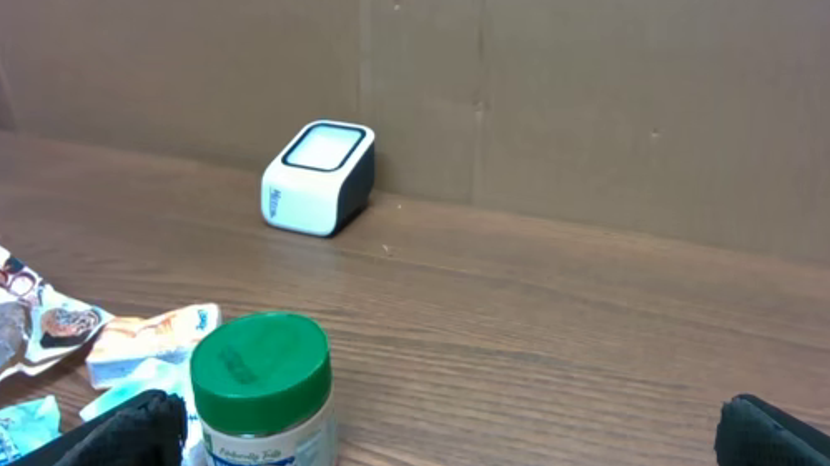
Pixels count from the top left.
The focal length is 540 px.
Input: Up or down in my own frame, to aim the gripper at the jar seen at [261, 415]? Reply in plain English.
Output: To aim directly at the jar seen at [261, 415], the end effector must shift, in its own frame, down.
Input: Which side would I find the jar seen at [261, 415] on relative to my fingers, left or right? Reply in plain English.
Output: To reach the jar seen at [261, 415], the hand has to go left.
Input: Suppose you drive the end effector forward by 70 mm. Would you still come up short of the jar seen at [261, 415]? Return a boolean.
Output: true
